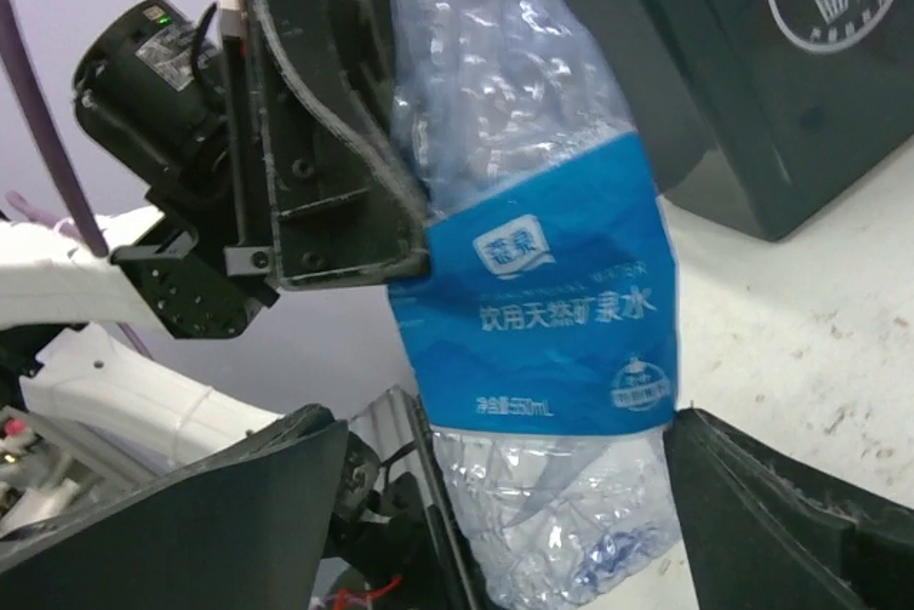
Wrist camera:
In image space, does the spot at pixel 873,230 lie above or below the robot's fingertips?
above

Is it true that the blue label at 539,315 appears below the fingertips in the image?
nope

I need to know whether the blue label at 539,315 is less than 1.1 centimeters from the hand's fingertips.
nope

